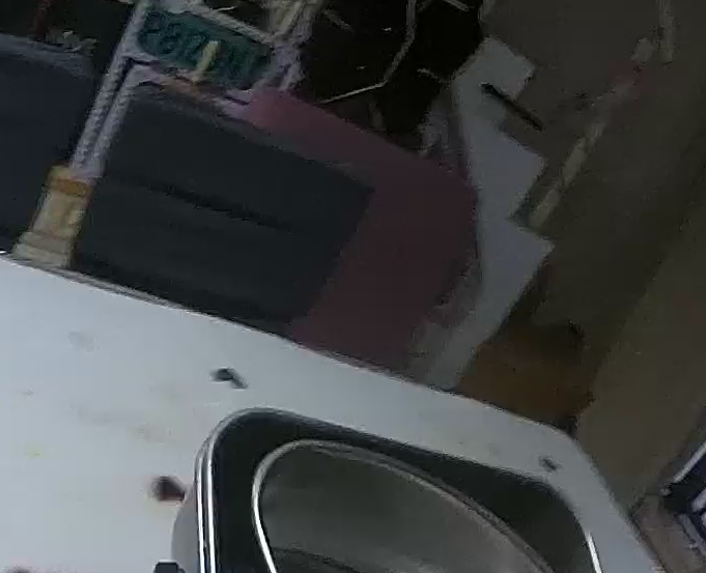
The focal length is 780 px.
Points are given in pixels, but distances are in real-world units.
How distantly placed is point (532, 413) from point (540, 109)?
127.9 centimetres

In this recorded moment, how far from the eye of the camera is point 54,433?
0.463 m

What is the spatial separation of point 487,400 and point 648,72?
1352mm

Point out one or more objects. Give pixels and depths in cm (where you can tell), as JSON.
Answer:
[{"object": "round steel bowl", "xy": [407, 569], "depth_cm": 18.9}, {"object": "square steel container", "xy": [553, 507]}]

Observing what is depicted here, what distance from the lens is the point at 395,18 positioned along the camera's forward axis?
196.9cm

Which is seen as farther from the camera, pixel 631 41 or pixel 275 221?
pixel 631 41

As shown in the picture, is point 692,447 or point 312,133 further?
point 692,447

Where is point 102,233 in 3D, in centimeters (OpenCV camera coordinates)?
(-32.6, -7.4, 98.4)

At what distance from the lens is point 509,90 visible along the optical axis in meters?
2.216

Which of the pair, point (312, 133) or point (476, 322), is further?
point (476, 322)

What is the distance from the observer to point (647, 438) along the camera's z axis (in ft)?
9.126

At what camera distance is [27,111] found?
2.860 feet

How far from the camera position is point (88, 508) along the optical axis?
424mm

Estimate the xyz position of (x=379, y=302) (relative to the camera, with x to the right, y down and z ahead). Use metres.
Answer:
(0.077, 0.044, 2.221)

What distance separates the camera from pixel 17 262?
1.996 ft

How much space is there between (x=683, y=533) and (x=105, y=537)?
2788 mm

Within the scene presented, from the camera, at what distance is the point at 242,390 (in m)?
0.631

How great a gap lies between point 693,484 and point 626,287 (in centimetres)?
83.0
